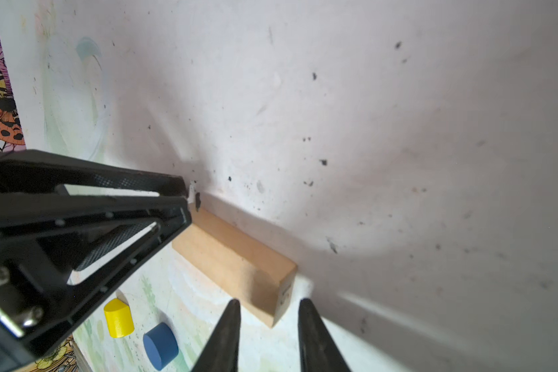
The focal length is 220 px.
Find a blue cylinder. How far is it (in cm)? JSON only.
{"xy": [160, 343], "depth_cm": 18.2}
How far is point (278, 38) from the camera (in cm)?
8.3
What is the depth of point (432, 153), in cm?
6.4
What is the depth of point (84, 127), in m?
0.227
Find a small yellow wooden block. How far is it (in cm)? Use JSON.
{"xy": [116, 310], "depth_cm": 24.4}
